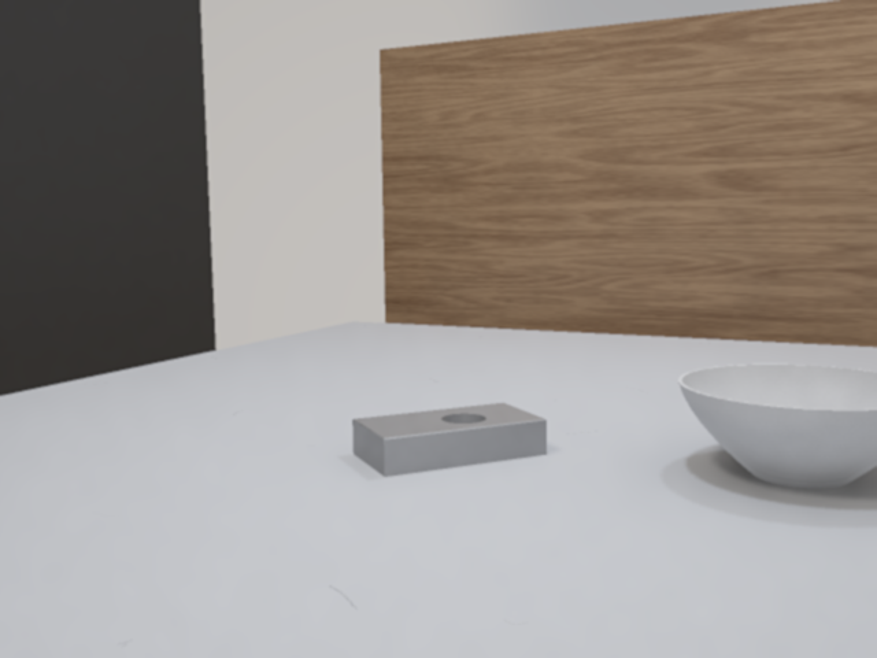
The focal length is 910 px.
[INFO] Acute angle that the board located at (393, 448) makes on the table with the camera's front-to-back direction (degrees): 66
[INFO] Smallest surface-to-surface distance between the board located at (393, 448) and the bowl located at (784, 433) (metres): 0.06
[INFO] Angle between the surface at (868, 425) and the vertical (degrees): 25
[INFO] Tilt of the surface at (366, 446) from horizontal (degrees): 90
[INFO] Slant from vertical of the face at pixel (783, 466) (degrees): 45
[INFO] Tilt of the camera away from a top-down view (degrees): 83
